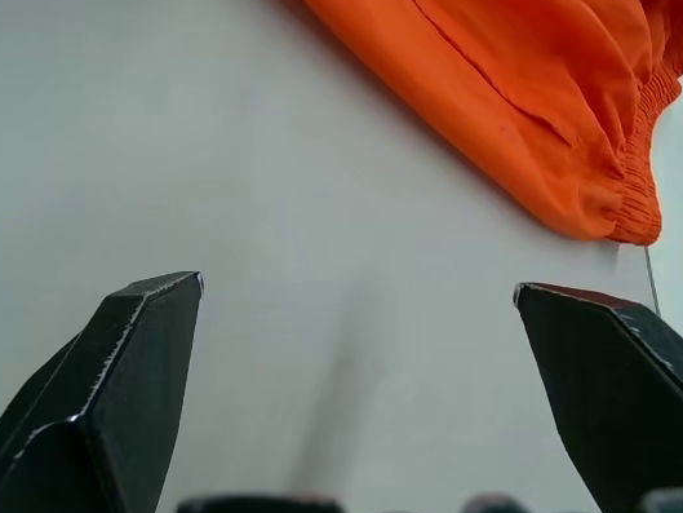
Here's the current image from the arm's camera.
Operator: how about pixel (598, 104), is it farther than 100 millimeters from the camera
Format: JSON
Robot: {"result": true}
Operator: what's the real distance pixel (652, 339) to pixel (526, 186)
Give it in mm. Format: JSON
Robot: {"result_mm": 167}
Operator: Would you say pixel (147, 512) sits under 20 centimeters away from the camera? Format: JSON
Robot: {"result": true}
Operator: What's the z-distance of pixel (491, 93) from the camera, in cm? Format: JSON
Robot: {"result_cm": 21.7}
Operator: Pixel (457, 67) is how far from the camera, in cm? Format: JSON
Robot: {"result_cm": 20.7}
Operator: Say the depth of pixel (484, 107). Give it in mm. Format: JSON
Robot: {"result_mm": 212}
